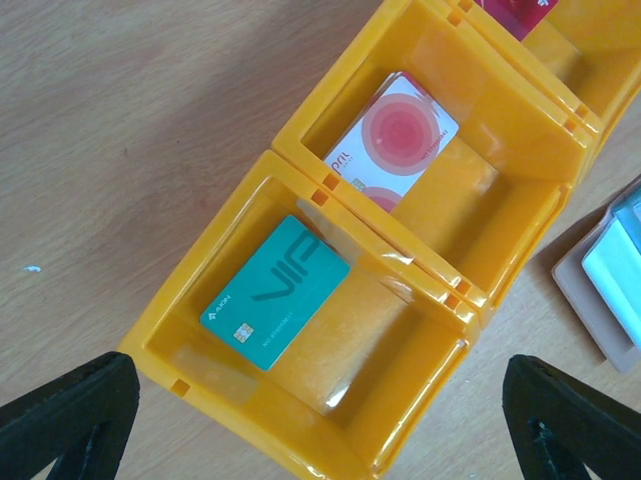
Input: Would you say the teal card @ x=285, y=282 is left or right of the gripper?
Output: left
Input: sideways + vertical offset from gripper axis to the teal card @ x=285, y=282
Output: 2.3 centimeters left, then 6.1 centimeters down
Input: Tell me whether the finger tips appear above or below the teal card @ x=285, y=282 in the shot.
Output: below
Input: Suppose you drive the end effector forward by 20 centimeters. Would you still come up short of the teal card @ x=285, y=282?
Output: no
